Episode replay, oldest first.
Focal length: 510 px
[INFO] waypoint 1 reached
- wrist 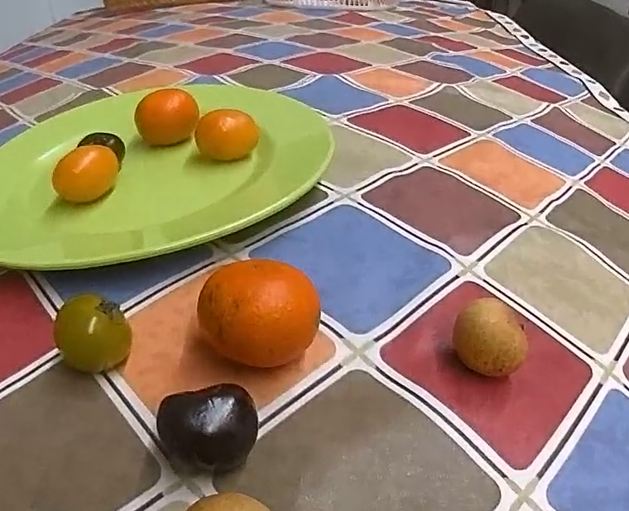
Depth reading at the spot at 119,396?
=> 161mm
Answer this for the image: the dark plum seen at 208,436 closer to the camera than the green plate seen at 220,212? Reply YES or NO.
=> YES
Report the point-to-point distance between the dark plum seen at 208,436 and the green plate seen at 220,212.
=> 120mm
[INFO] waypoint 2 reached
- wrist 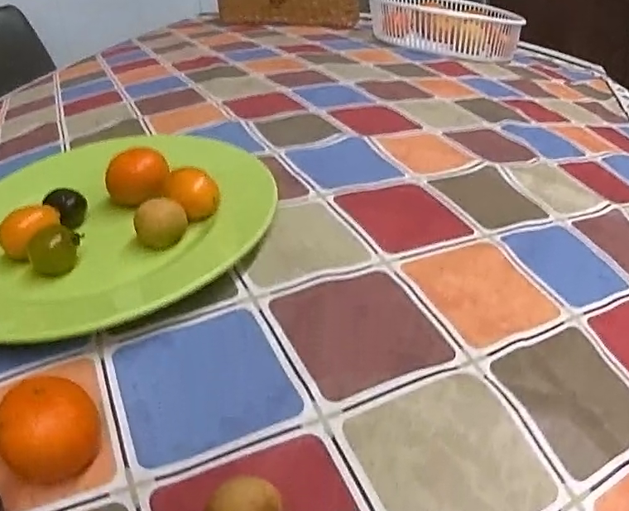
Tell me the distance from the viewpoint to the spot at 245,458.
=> 172mm
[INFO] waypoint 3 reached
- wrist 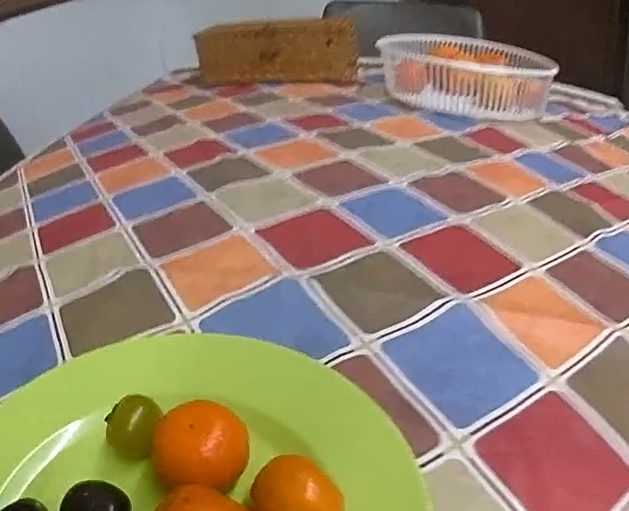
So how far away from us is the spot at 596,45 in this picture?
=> 1860mm
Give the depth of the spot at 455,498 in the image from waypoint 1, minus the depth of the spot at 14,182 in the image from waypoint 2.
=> -191mm
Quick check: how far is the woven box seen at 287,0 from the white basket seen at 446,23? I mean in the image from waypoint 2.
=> 308mm
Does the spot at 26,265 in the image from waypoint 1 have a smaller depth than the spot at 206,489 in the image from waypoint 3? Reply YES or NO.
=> NO
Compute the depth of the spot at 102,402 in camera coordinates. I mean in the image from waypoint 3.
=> 222mm
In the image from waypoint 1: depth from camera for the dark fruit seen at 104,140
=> 272mm
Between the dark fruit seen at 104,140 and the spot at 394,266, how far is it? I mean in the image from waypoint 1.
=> 175mm
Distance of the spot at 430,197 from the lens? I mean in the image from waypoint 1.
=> 275mm
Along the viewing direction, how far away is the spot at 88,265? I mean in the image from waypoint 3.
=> 359mm
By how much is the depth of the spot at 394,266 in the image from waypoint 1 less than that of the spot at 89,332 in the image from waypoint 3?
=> 65mm
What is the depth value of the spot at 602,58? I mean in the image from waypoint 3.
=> 1881mm
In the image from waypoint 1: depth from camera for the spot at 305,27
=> 639mm
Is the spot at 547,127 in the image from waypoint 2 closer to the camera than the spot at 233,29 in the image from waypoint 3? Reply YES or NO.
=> YES
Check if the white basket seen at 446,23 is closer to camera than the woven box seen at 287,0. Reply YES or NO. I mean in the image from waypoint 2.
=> YES
